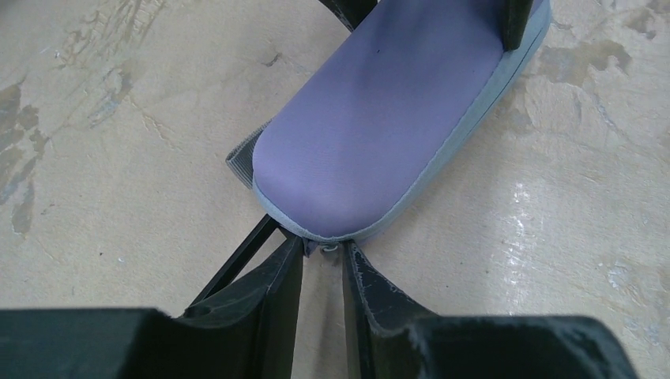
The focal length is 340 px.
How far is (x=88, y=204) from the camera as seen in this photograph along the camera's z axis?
0.655 ft

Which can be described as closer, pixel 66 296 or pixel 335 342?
pixel 335 342

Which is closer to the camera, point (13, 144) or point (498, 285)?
point (498, 285)

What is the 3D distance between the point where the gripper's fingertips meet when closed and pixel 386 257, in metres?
0.038

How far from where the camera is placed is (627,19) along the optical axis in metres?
0.197

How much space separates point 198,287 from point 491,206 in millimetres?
155

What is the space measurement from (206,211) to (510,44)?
6.82 inches

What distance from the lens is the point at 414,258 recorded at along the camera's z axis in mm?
167

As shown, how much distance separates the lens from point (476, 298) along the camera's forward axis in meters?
0.158

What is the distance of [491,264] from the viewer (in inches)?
6.37

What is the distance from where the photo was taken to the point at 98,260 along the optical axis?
0.187 meters

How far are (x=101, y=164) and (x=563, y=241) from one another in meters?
0.261

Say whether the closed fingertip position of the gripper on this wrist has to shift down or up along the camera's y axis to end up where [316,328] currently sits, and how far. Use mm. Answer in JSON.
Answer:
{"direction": "down", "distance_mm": 41}

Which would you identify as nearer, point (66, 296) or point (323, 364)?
point (323, 364)

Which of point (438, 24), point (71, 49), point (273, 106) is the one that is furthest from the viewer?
point (71, 49)

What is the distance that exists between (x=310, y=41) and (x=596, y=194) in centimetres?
18.3

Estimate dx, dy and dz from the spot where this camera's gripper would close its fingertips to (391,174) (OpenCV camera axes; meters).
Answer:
(0.028, -0.031, -0.012)

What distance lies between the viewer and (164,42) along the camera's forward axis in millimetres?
235

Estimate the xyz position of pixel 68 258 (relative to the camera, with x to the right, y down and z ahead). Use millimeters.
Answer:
(-152, 38, 189)

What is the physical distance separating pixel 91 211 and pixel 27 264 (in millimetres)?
44

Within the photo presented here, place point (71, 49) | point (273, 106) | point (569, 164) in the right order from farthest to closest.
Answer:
1. point (71, 49)
2. point (273, 106)
3. point (569, 164)

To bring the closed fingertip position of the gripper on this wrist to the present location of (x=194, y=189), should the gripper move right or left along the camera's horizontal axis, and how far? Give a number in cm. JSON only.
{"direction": "left", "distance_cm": 7.5}

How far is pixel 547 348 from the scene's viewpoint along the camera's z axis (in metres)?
0.031

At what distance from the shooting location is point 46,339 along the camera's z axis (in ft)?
0.102

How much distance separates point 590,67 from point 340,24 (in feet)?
0.491

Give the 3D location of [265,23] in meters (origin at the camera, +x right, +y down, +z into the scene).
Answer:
(-0.050, -0.114, 0.230)

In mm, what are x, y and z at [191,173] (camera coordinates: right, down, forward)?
(-86, -10, 198)
